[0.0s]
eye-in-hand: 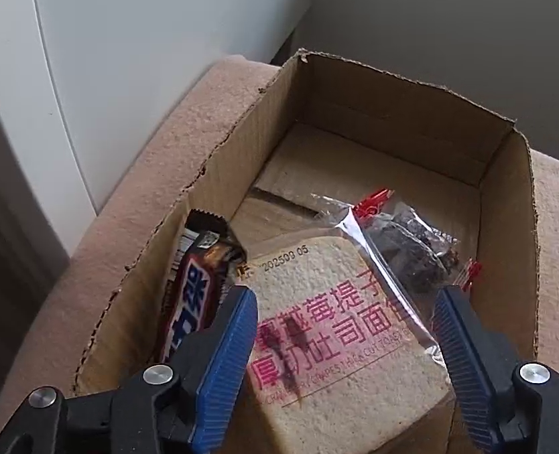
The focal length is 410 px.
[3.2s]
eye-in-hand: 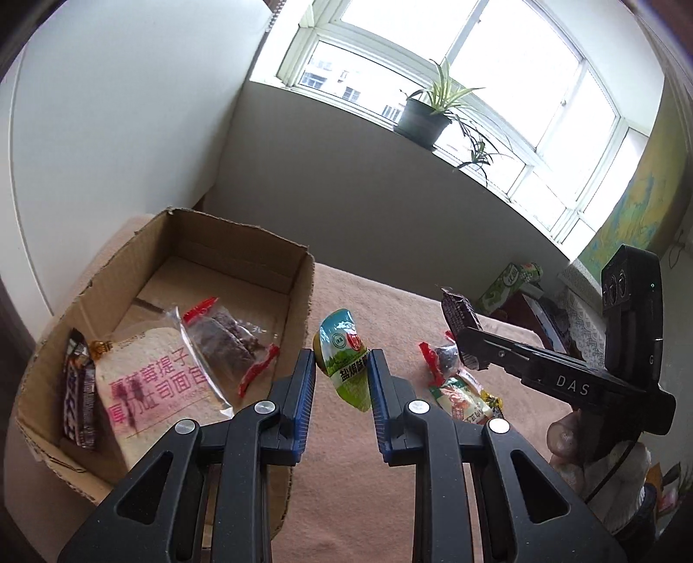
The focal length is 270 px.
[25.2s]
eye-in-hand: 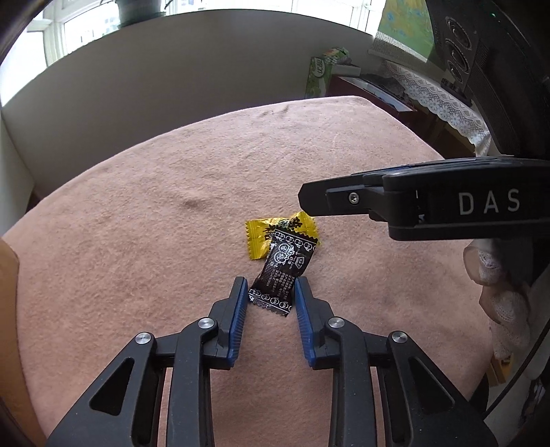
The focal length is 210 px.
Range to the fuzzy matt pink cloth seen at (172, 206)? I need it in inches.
about 6.1 in
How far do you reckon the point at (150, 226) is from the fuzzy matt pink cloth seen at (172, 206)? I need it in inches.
about 0.9 in
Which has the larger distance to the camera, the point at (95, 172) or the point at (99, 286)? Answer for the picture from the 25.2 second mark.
the point at (95, 172)
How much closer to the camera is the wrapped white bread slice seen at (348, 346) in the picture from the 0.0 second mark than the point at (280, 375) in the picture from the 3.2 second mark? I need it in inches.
1.0 in
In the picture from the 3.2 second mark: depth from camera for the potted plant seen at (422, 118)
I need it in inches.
about 23.7 in
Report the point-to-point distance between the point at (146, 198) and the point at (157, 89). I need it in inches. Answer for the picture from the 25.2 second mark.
about 21.5 in
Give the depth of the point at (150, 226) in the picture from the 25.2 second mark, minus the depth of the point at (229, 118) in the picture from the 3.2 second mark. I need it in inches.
-15.6 in
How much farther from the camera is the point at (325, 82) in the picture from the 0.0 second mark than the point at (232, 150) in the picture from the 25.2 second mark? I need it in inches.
3.1 in
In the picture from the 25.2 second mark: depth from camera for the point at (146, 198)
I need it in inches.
about 6.3 in
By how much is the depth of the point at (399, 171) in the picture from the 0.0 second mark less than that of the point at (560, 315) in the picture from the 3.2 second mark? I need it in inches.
27.3 in
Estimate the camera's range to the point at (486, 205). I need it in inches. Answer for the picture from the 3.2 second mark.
about 30.7 in
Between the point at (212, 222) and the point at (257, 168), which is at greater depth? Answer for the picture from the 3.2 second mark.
the point at (257, 168)
